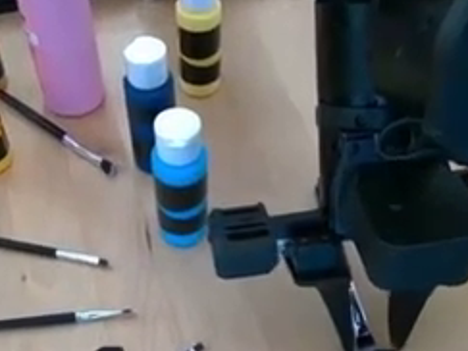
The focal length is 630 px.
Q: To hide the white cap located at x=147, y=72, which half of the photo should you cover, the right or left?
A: Left.
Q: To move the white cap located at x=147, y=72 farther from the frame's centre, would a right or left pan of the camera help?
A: Right.
